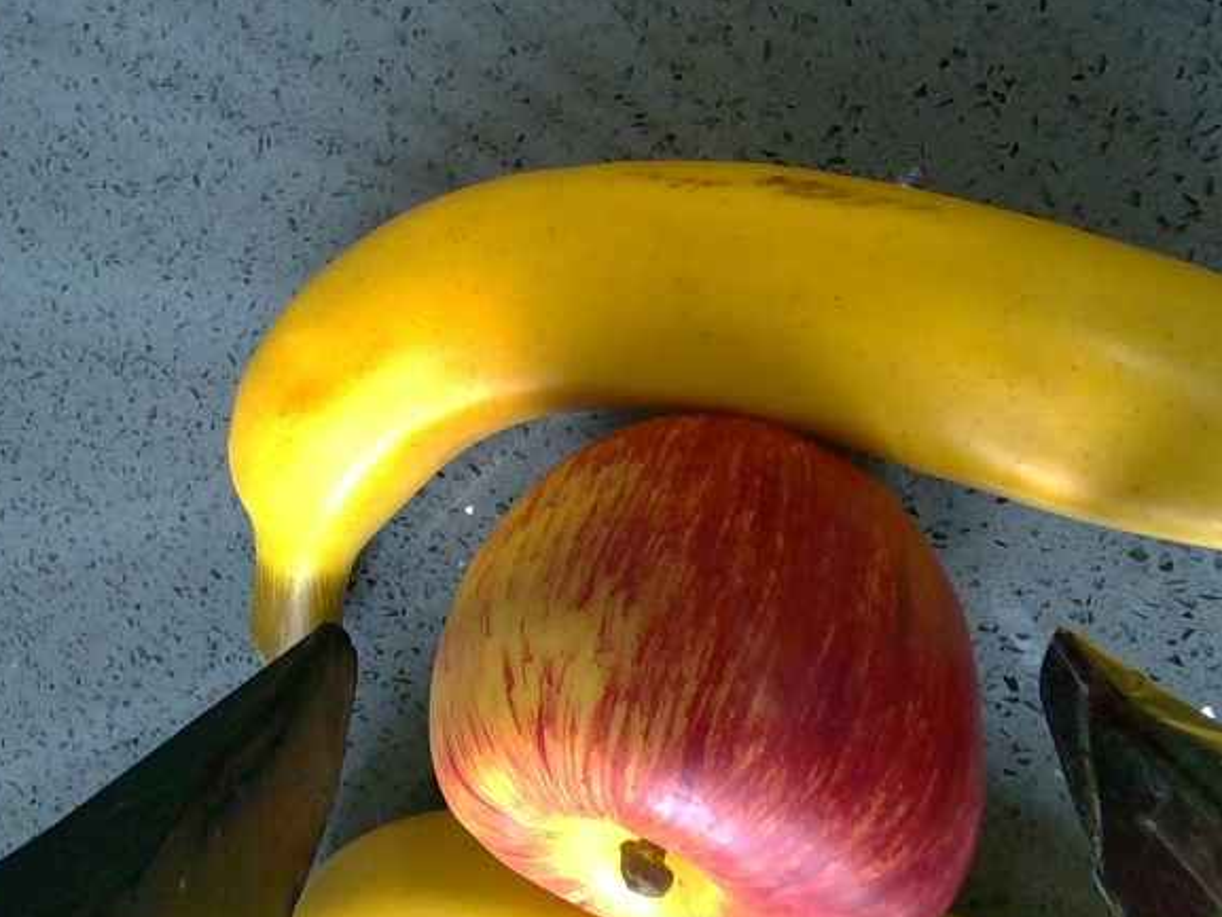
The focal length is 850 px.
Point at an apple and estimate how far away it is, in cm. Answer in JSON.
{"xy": [706, 706], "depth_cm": 8.6}
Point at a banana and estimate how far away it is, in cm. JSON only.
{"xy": [1087, 378], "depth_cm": 10.4}
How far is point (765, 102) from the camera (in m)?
0.148
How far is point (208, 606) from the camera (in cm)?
20.5
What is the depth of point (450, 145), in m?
0.169
